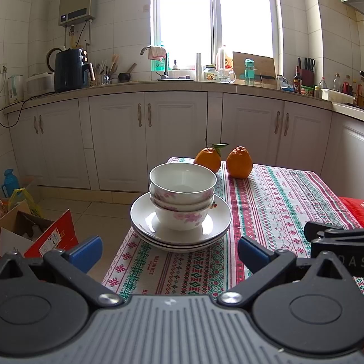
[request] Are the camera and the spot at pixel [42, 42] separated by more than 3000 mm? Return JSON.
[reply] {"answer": false}
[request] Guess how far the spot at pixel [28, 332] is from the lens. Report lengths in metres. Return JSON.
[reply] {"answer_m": 0.031}
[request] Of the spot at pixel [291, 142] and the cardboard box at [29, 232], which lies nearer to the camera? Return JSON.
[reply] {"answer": "cardboard box at [29, 232]"}
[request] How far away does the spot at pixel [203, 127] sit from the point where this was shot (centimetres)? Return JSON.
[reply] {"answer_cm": 120.9}
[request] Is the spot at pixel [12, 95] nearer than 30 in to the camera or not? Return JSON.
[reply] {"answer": false}
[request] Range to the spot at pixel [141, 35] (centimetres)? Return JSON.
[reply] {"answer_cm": 137.5}
